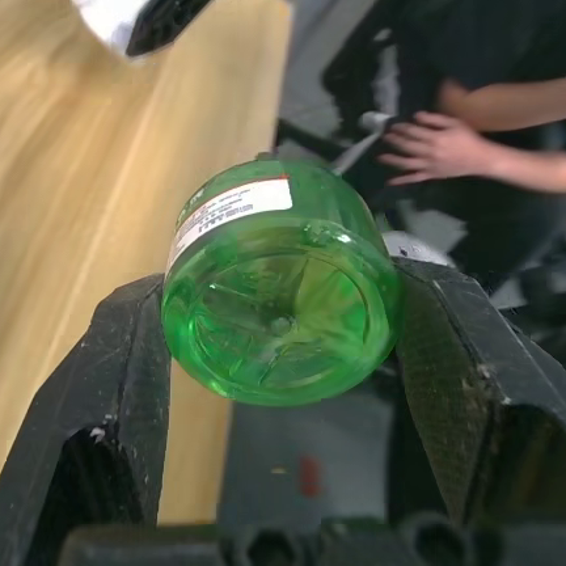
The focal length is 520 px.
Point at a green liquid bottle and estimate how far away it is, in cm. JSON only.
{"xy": [282, 303], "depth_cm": 8.9}
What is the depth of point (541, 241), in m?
0.86
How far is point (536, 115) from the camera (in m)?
0.80
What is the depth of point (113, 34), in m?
0.31
